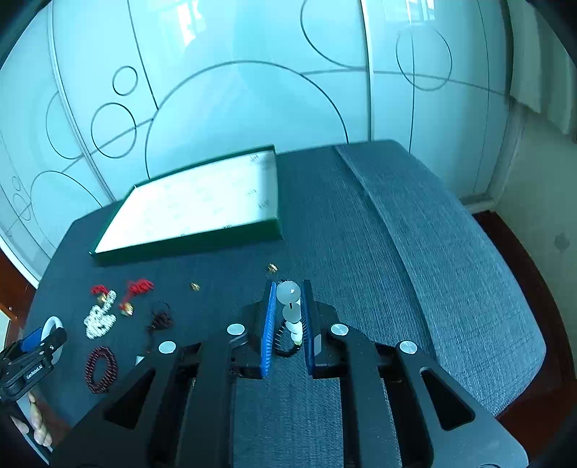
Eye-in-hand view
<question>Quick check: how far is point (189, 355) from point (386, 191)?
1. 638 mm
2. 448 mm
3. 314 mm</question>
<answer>3</answer>
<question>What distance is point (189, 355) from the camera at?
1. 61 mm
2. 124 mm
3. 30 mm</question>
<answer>1</answer>
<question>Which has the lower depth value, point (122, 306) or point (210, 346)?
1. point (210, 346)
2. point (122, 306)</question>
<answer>1</answer>
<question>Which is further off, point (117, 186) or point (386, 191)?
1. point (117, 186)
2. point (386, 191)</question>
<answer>1</answer>
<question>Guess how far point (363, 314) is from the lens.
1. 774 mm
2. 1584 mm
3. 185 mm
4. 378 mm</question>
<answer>3</answer>
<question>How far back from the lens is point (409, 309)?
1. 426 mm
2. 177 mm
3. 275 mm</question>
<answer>2</answer>
